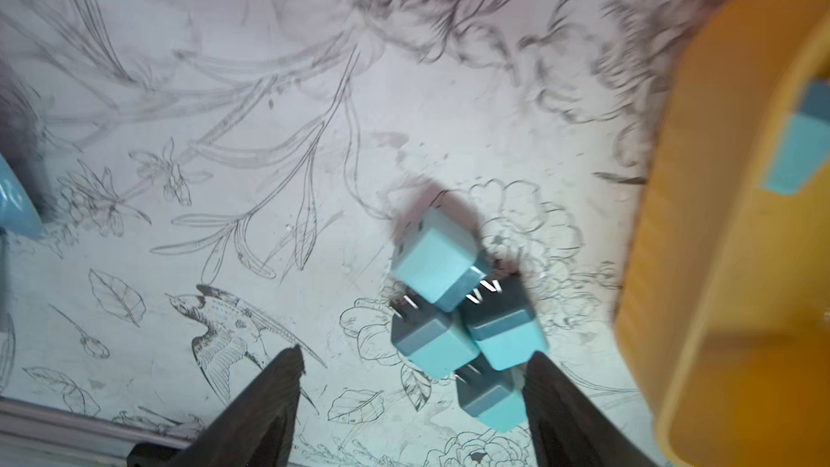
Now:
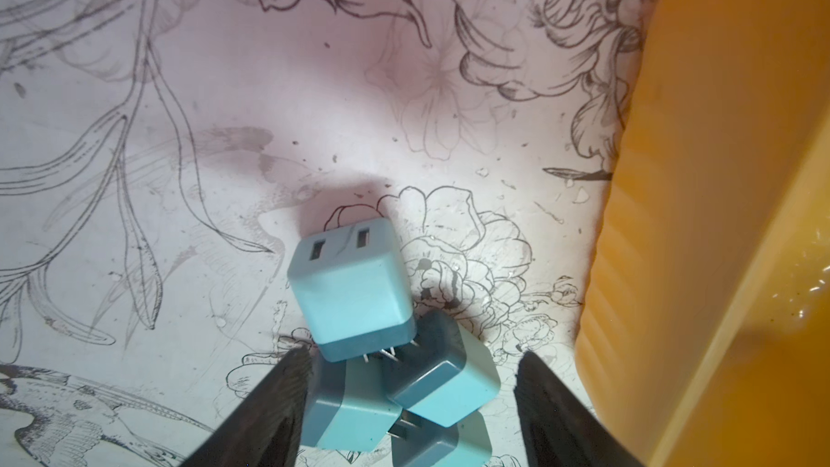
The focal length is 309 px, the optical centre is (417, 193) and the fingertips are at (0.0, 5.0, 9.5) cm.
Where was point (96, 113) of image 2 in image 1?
[307, 119]
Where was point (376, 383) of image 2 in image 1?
[456, 326]
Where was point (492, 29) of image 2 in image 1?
[561, 75]
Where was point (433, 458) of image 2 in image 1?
[493, 400]
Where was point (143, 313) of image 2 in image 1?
[298, 257]
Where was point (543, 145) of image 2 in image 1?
[594, 155]
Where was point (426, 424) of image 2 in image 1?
[487, 370]
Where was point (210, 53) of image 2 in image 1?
[381, 86]
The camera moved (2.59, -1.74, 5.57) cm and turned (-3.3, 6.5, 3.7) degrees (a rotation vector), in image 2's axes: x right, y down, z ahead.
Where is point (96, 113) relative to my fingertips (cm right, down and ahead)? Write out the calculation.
In image 1: (307, 119)
Lens distortion: small
Without the rotation = (307, 119) rotated by (3.3, -6.5, -3.7) degrees = (258, 105)
Parallax in x = 258 - 96 = 162 px
Pixels from centre = 258 - 417 = -159 px
Depth = (focal length * move right - pixels from centre * move ahead) / parallax = (309 * 2.59 - (-159) * 5.57) / 162 = (800.31 - (-885.63)) / 162 = 1685.94 / 162 = 10.4 cm
Right of the camera = (x - centre x) * depth / focal length = (96 - 417) * 10.4 / 309 = -10.8 cm
Down from the camera = (y - centre y) * depth / focal length = (113 - 193) * 10.4 / 309 = -2.7 cm
From the fingertips = (right, down, depth) - fingertips = (-10.8, -2.7, 10.4) - (0.0, 5.0, 9.5) = (-10.8, -7.7, 0.9) cm
Would closing now pinch that exact spot? no
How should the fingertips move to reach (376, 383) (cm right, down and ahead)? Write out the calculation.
In image 1: (456, 326)
Lens distortion: small
Without the rotation = (456, 326) rotated by (3.3, -6.5, -3.7) degrees = (428, 303)
Parallax in y = 303 - 383 = -80 px
Pixels from centre = 303 - 193 = 110 px
Depth = (focal length * move down - pixels from centre * move ahead) / parallax = (309 * (-1.74) - 110 * 5.57) / (-80) = (-537.66 - 612.7) / (-80) = -1150.36 / (-80) = 14.4 cm
Right of the camera ≈ -1.9 cm
Down from the camera ≈ 8.3 cm
From the fingertips = (right, down, depth) - fingertips = (-1.9, 8.3, 14.4) - (0.0, 5.0, 9.5) = (-1.9, 3.3, 4.9) cm
Would closing now pinch that exact spot? no
